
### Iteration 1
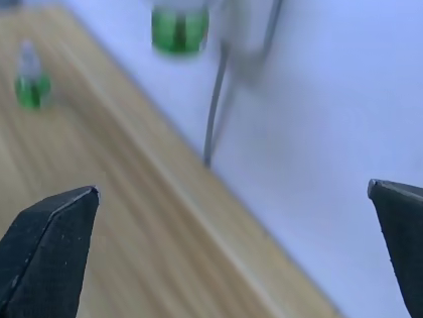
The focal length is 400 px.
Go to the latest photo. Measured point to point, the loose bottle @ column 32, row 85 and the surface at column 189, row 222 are 268mm apart.

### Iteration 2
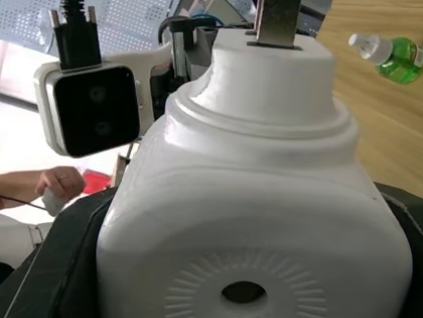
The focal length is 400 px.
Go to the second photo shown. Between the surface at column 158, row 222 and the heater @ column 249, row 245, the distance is 16mm.
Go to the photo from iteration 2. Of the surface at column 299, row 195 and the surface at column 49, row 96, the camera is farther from the surface at column 49, row 96.
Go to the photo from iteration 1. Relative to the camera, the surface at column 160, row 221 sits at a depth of 417mm.
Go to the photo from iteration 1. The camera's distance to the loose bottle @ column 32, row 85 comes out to 490mm.
